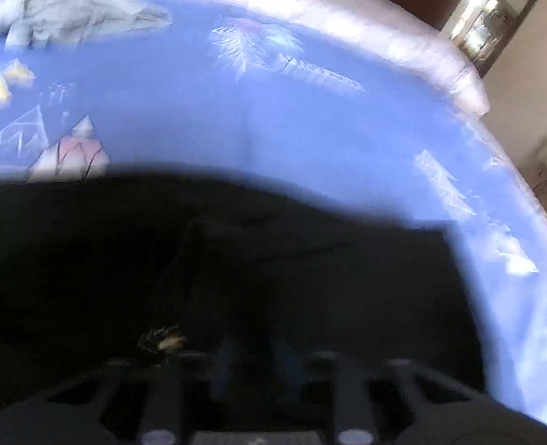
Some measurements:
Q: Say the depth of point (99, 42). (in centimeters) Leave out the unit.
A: 35.3
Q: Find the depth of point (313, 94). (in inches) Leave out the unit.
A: 17.5
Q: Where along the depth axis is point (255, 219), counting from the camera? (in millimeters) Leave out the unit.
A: 205
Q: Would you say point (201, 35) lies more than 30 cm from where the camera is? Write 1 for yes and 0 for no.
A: 1
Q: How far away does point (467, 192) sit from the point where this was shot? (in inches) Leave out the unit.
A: 18.2
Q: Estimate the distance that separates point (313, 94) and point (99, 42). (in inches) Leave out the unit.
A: 11.9
